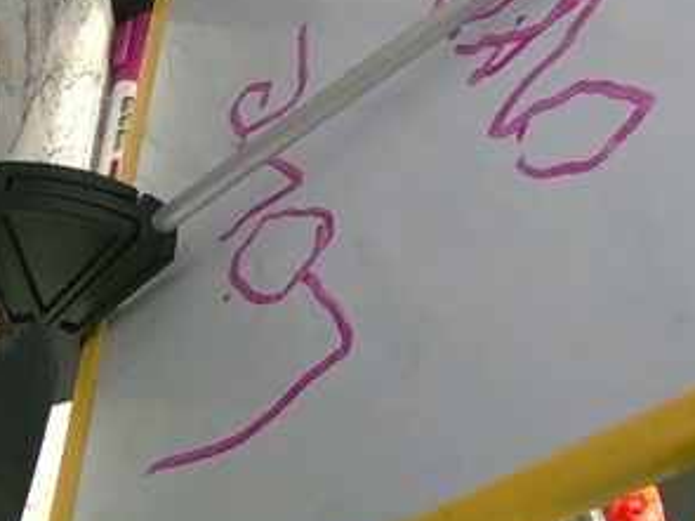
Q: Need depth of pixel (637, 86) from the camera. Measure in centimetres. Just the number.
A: 14.1
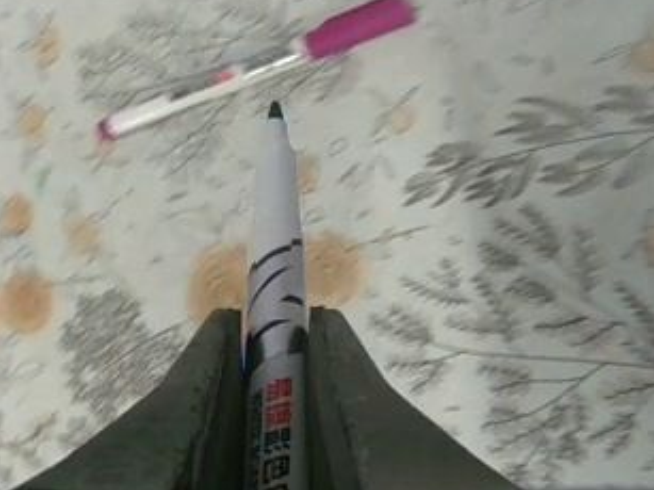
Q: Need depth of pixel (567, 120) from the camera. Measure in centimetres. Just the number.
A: 31.7
